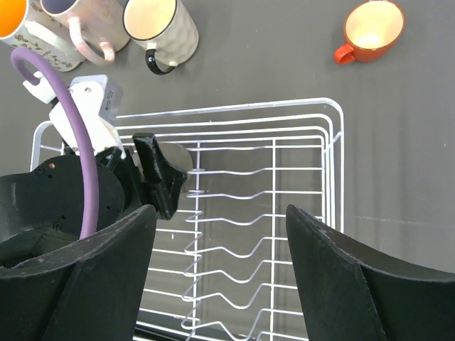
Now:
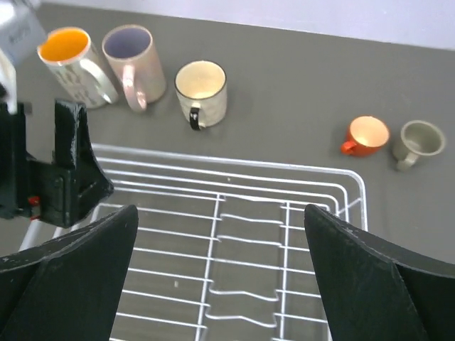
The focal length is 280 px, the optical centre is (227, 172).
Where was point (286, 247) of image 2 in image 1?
[274, 192]
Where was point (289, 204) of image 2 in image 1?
[275, 142]
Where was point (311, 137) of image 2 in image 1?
[303, 48]
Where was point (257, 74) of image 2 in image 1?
out of view
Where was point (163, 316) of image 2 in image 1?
[163, 266]
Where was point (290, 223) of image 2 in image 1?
[277, 164]
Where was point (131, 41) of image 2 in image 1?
out of view
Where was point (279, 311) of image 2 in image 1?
[269, 258]
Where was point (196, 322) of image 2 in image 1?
[191, 271]
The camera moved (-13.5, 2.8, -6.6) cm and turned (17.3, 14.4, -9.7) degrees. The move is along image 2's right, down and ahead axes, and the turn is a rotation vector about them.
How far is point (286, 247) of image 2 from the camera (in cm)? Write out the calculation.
Same point in image 1: (274, 192)
Lens distortion: small
With the camera's turn undone = (274, 192) rotated by (-17.3, -14.4, 9.7) degrees = (192, 283)
Disparity in x = 192 - 286 = -94 px
Pixels from centre = 192 - 227 = -35 px
Depth = (focal length * move right - pixels from centre * move ahead) / disparity = (280 * (-13.5) - (-35) * (-6.6)) / (-94) = (-3780 - 231) / (-94) = -4011 / (-94) = 42.7 cm
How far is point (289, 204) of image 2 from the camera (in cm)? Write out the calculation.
Same point in image 1: (275, 142)
Lens distortion: small
With the camera's turn undone = (275, 142) rotated by (-17.3, -14.4, 9.7) degrees = (201, 230)
Disparity in x = 201 - 289 = -88 px
Pixels from centre = 201 - 227 = -26 px
Depth = (focal length * move right - pixels from centre * move ahead) / disparity = (280 * (-13.5) - (-26) * (-6.6)) / (-88) = (-3780 - 171.6) / (-88) = -3951.6 / (-88) = 44.9 cm
